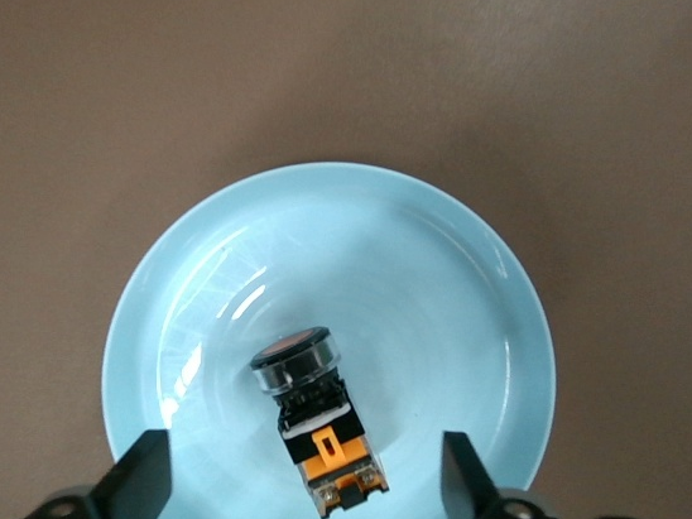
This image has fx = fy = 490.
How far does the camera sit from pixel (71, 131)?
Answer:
Depth: 20.7 cm.
